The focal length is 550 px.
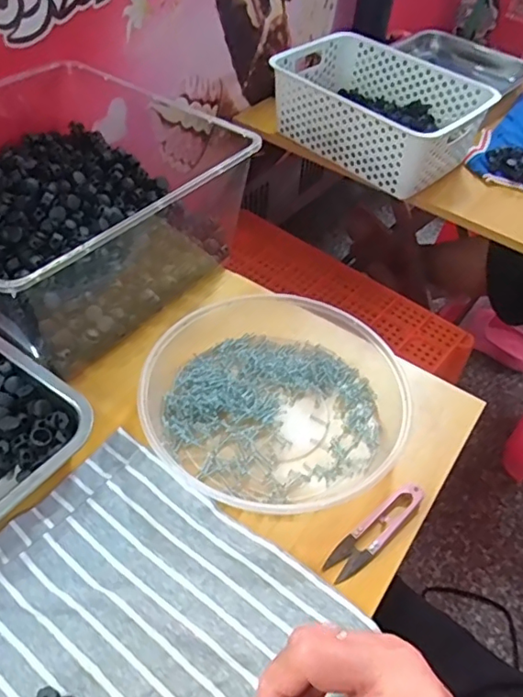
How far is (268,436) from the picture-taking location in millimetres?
478

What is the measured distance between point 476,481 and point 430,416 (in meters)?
0.647

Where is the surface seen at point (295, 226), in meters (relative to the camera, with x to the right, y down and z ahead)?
(0.095, -0.337, 1.539)

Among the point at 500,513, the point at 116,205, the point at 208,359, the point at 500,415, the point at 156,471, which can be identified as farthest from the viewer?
the point at 500,415

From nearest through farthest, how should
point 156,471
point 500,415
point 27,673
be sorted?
1. point 27,673
2. point 156,471
3. point 500,415

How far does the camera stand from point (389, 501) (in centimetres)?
44.7

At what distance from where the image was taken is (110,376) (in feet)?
1.703

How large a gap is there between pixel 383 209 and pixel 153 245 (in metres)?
0.899

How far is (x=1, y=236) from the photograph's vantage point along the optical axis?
0.533m

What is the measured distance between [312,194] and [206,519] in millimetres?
1146

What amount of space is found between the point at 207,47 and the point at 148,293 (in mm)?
491

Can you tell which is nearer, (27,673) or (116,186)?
(27,673)

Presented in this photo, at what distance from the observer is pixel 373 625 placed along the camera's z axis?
385 millimetres

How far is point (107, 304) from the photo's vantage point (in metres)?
0.542

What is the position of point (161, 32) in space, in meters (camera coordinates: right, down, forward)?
(-0.134, -0.426, 0.747)

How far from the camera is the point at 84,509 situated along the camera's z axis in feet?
1.404

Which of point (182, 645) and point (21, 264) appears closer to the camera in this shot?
point (182, 645)

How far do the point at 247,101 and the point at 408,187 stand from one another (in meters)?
0.355

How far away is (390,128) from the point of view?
74.5cm

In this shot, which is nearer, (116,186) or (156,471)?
(156,471)

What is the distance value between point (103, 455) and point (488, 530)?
0.812 metres

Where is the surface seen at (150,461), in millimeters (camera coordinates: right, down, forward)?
(-91, 93, 454)

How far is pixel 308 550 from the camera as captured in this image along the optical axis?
415 millimetres
